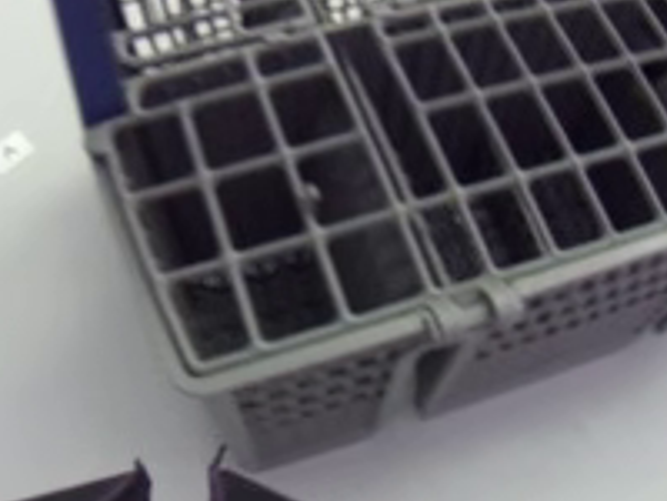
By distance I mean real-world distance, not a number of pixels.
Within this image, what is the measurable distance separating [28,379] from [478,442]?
16.2cm

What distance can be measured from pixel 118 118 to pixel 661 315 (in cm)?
18.8

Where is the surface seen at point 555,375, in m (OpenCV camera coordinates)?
(0.081, 0.044, 0.262)

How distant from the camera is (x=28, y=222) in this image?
28.2cm

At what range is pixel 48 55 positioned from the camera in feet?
1.047

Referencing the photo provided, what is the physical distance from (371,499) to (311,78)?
0.449 ft

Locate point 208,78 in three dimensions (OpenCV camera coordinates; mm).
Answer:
(-32, -46, 194)

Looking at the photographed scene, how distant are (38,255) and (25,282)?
0.012m

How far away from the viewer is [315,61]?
19.7 cm

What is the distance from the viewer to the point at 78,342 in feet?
0.857

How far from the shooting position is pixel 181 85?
19.3 centimetres

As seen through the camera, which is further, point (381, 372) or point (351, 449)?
point (351, 449)

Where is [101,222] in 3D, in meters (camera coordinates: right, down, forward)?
(-0.089, -0.011, 0.282)

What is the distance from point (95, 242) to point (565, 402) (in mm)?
185

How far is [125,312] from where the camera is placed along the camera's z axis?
26.7 centimetres

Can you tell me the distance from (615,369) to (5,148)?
0.260 metres

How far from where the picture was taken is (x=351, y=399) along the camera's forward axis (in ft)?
0.678

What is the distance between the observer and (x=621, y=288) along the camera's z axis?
0.653 ft

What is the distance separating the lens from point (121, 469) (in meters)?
0.242
